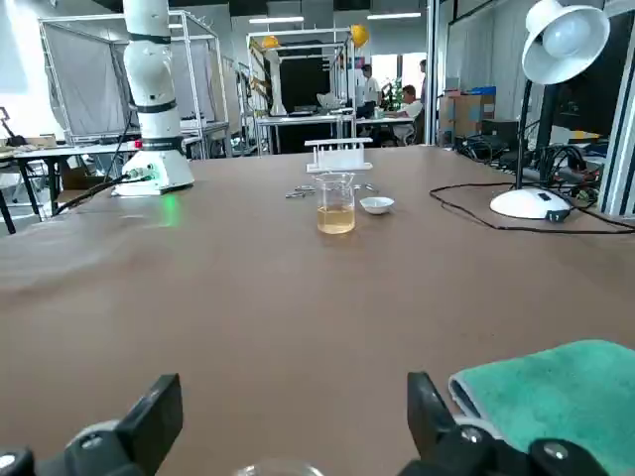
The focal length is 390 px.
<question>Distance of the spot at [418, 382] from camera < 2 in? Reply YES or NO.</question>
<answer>NO</answer>
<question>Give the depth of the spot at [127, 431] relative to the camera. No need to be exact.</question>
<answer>approx. 4 in</answer>
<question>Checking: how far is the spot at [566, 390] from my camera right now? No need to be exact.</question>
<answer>approx. 11 in</answer>
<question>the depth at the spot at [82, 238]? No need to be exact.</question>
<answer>approx. 29 in</answer>
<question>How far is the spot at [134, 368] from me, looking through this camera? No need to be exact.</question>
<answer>approx. 14 in</answer>
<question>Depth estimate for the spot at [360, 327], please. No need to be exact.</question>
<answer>approx. 16 in</answer>
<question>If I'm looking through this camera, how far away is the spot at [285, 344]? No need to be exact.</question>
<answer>approx. 15 in</answer>
